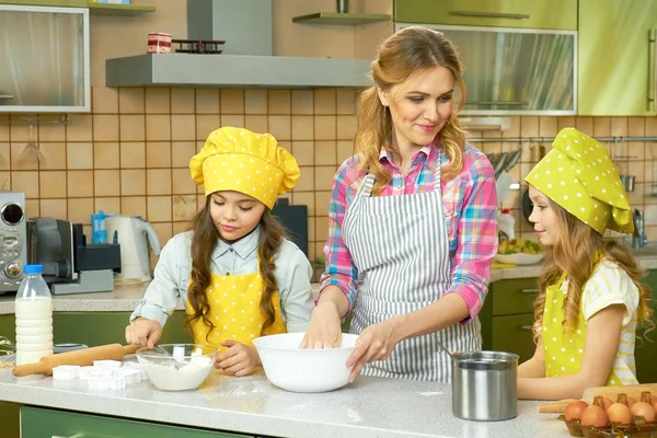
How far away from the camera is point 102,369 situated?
230 centimetres

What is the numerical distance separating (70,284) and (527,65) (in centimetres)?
206

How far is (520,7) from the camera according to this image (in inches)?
179

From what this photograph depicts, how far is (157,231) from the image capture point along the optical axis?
4379 mm

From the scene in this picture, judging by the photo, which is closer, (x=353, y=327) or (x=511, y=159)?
(x=353, y=327)

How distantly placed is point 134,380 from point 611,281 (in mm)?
1006

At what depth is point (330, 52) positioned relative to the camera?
463 centimetres

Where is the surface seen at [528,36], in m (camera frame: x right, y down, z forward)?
(0.83, -0.76, 4.56)

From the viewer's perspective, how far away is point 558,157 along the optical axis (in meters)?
2.32

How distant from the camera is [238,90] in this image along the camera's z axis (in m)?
4.48

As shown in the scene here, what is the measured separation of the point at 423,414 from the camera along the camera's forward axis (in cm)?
197

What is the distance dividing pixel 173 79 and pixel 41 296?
1607 millimetres

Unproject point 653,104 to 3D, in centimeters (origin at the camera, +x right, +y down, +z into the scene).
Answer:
(145, -51, 493)

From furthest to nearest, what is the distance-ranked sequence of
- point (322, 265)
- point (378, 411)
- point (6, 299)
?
1. point (322, 265)
2. point (6, 299)
3. point (378, 411)

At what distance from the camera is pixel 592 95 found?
4.77m

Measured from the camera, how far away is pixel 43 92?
12.7 ft

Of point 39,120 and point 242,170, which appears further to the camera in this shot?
point 39,120

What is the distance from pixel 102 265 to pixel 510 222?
190cm

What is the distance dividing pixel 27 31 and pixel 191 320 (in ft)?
5.30

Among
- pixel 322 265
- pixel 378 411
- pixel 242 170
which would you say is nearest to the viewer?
pixel 378 411

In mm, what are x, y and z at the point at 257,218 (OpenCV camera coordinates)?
(-169, -1, 2635)

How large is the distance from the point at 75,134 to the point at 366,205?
1.99 metres
